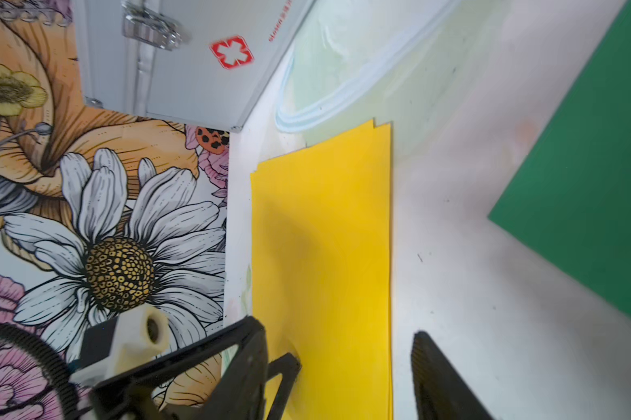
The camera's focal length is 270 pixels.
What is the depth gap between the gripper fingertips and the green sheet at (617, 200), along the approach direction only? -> 1.4 centimetres
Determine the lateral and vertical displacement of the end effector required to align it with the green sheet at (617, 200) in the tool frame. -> right: 8.8 centimetres, up: 4.6 centimetres
